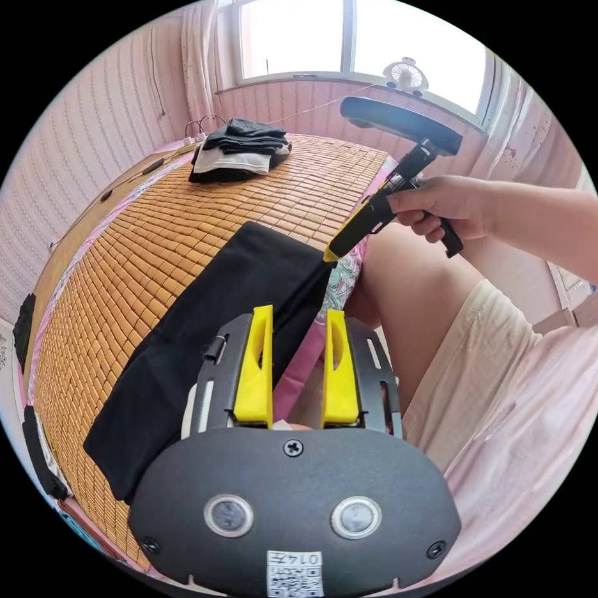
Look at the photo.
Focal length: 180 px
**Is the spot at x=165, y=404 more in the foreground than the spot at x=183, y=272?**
yes

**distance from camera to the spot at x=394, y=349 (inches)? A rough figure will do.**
10 in

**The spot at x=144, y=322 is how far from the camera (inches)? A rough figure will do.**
11 in

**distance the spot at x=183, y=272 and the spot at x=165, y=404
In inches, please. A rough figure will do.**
10 in

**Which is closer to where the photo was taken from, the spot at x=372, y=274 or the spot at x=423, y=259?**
the spot at x=423, y=259

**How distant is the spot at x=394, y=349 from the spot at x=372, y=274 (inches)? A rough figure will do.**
6 in

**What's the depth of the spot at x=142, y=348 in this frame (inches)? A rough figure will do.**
9 in

